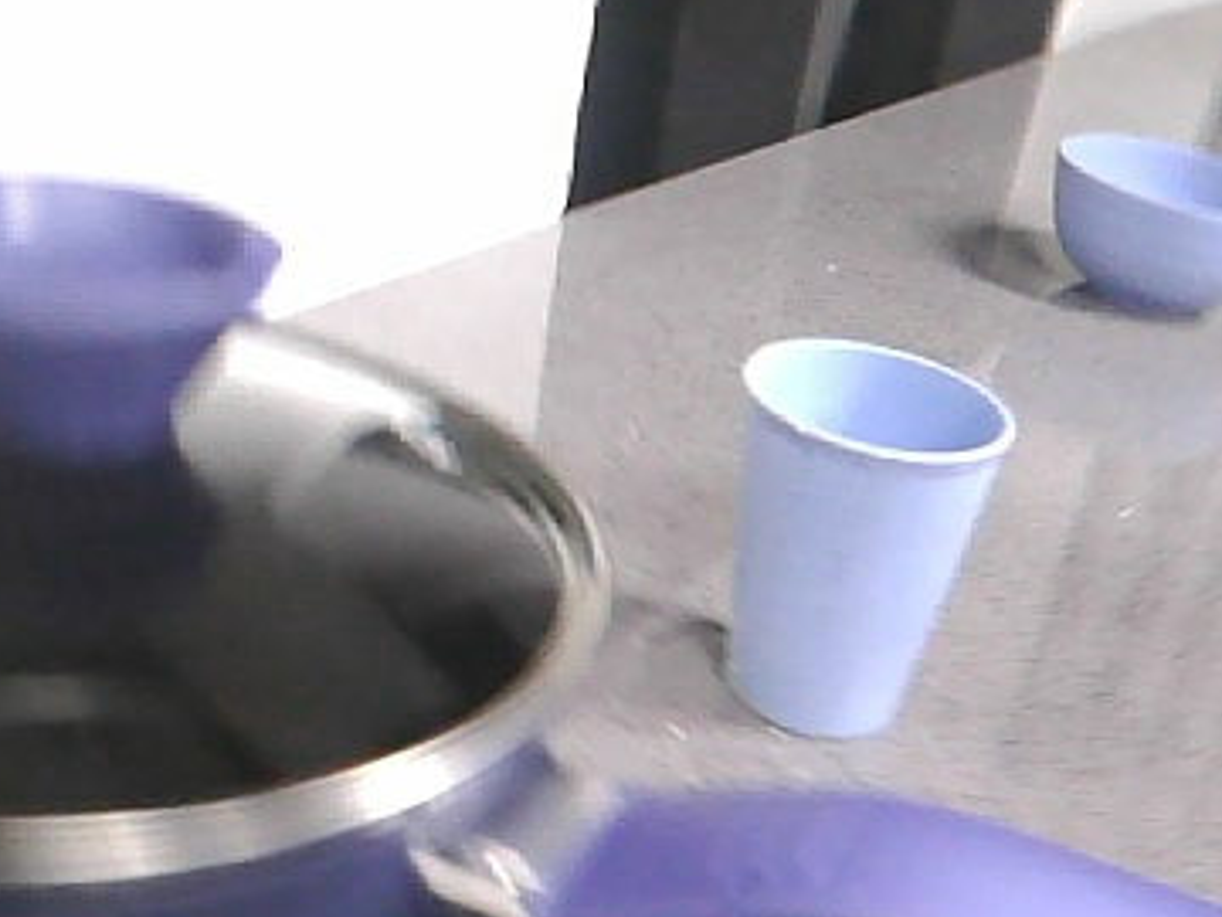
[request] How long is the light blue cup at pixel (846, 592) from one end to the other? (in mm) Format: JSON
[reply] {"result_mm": 123}
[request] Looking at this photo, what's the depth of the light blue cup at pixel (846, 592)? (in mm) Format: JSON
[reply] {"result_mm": 491}
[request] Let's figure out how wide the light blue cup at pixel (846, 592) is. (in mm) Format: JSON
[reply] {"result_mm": 67}
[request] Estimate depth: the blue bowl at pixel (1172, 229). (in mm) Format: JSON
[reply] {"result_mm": 903}
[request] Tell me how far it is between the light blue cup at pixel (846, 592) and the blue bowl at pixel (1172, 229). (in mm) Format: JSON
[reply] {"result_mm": 499}
